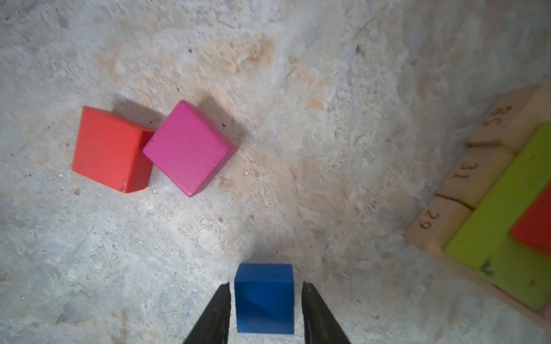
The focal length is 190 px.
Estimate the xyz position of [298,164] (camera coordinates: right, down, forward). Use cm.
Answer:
(1.7, -1.0, 9.9)

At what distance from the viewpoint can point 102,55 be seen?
98mm

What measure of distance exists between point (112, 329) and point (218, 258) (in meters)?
0.088

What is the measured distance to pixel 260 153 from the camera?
0.328 feet

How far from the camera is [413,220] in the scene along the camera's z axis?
100 mm

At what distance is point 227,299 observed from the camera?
8.5cm

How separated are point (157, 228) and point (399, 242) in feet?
0.439

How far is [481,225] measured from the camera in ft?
0.253

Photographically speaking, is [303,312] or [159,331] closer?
[303,312]

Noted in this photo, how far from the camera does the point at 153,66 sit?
0.319 ft

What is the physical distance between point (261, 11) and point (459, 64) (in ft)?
0.303

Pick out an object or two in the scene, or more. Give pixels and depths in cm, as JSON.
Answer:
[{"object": "blue cube", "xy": [264, 297], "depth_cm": 9.5}]

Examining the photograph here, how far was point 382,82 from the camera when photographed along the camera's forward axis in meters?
0.091

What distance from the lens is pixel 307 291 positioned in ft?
0.278

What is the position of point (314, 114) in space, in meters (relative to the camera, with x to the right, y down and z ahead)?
(0.024, -0.033, 0.095)

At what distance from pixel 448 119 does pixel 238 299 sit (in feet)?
0.424

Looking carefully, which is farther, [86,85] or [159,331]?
[159,331]
